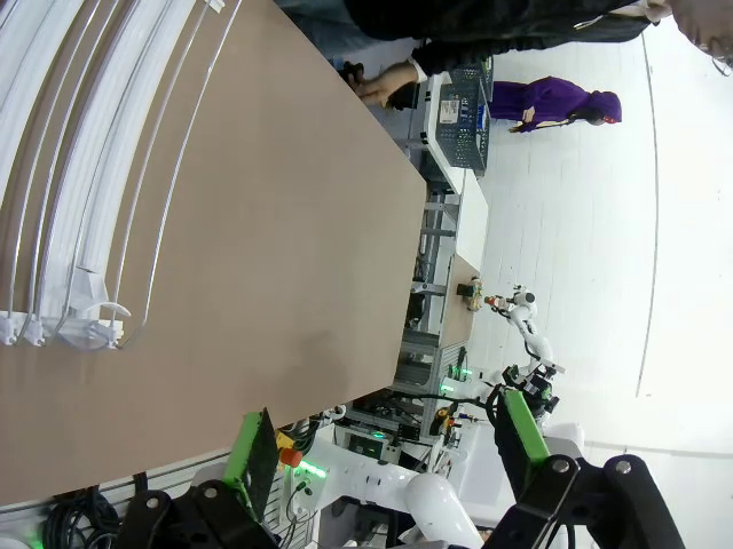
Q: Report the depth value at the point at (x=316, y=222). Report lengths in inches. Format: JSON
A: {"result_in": 25.9}
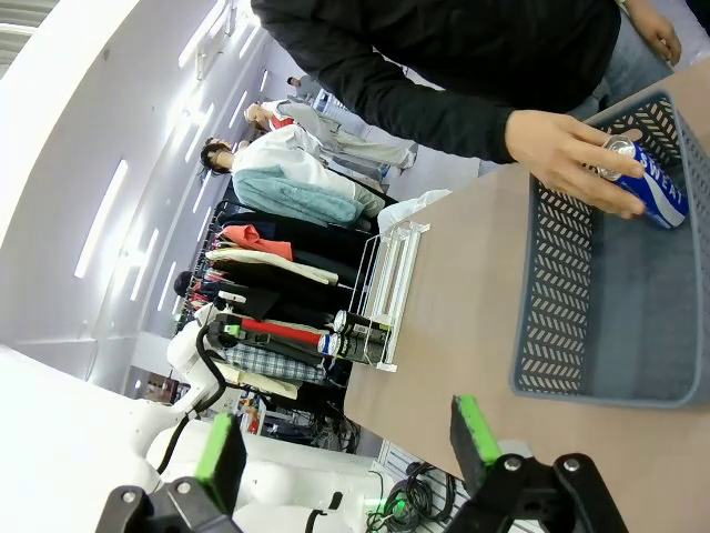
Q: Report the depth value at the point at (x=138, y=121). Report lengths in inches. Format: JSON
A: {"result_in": 125.9}
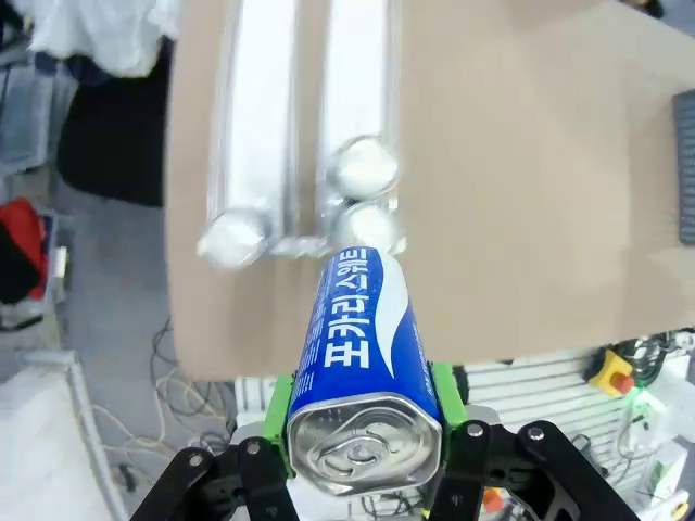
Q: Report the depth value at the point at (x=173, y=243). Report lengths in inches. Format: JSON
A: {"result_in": 18.1}
